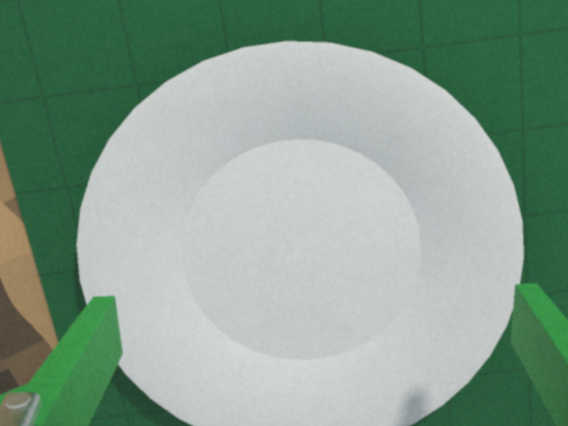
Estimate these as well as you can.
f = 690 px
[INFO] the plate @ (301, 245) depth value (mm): 253
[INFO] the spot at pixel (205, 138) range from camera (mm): 235
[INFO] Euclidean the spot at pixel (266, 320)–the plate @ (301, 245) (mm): 34
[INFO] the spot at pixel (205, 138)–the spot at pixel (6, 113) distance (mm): 71
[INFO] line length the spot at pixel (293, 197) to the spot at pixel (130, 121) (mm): 62
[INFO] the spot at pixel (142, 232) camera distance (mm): 247
